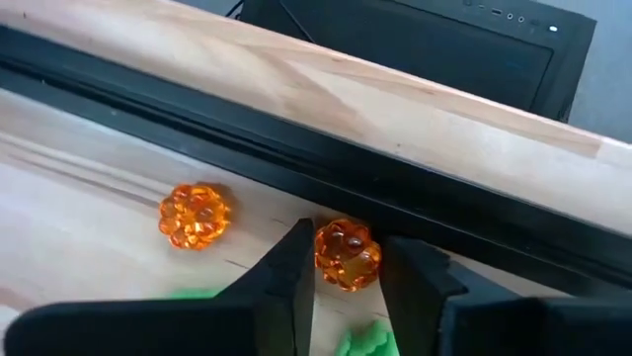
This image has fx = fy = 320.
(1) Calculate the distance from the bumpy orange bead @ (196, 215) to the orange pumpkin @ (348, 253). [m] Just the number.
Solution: 0.053
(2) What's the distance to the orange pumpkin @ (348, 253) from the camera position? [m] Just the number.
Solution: 0.099
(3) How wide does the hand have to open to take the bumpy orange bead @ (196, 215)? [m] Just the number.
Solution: 0.024
